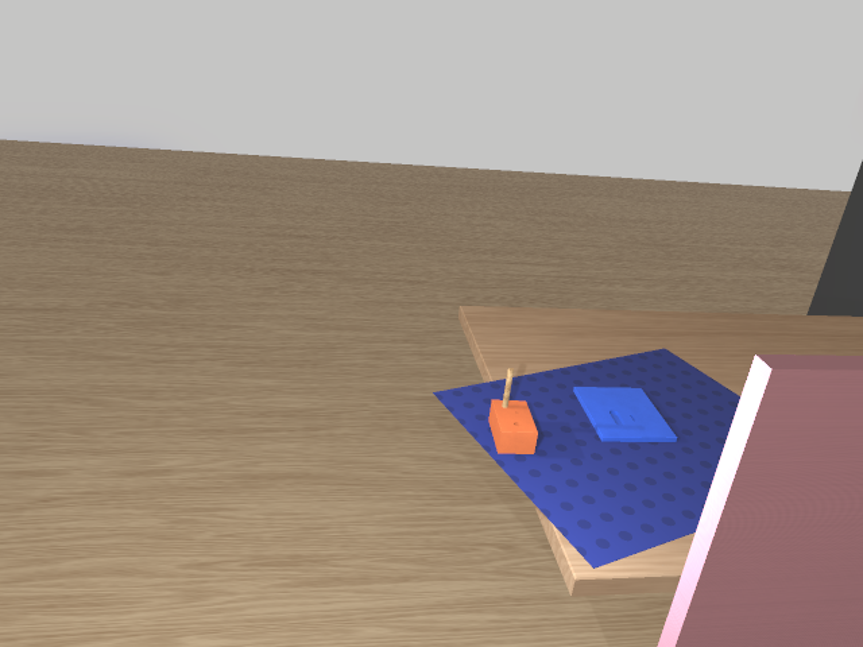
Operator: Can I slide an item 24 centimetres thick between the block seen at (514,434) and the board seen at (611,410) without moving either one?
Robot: No.
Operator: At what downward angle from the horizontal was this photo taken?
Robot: Approximately 26 deg.
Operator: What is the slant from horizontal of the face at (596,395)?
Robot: Approximately 0 deg.
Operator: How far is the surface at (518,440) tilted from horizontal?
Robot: Approximately 90 deg.
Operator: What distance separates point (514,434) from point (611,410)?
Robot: Approximately 21 centimetres.
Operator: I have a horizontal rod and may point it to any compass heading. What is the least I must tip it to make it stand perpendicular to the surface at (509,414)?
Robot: Approximately 89 deg.
